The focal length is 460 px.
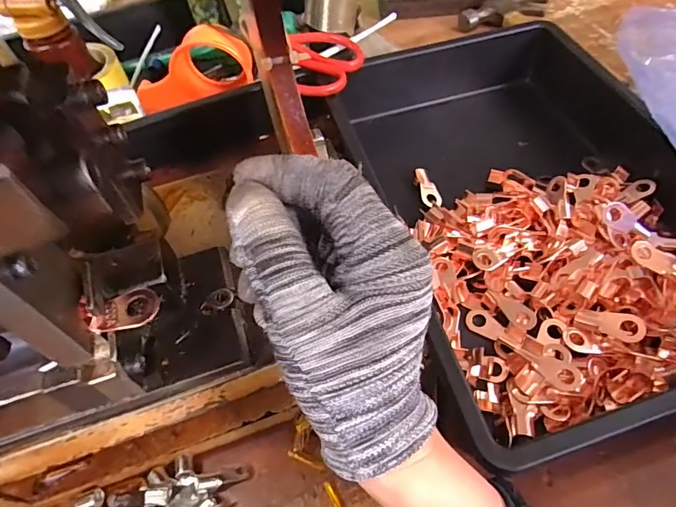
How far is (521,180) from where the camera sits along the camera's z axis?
0.401m

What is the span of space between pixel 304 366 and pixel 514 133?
16.65 inches

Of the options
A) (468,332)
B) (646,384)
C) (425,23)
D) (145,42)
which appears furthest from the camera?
(425,23)

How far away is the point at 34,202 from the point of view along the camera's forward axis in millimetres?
138

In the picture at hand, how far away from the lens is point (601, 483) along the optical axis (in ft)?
0.881

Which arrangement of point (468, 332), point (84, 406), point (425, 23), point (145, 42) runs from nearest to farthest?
point (84, 406), point (468, 332), point (145, 42), point (425, 23)

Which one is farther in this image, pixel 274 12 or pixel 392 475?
pixel 274 12

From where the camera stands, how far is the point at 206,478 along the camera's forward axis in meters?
0.288

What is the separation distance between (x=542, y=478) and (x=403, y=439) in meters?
0.156

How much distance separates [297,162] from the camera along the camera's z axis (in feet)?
0.585

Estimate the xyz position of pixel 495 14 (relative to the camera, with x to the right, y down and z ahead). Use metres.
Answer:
(0.196, -0.297, 0.566)

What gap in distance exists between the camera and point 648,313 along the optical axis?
1.002ft

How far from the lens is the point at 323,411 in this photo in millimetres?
170

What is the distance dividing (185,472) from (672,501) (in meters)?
0.289

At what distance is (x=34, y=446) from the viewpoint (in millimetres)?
234

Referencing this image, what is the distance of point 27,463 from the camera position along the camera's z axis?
24.3cm

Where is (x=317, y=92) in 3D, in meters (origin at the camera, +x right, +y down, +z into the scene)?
(-0.017, -0.142, 0.409)

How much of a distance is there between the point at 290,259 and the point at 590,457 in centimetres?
23.7

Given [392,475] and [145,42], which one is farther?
[145,42]

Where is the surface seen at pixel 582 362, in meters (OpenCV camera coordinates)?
(0.158, 0.070, 0.290)

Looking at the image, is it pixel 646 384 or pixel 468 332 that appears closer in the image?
pixel 646 384

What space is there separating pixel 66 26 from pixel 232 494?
0.432 meters

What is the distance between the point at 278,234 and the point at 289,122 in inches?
6.23
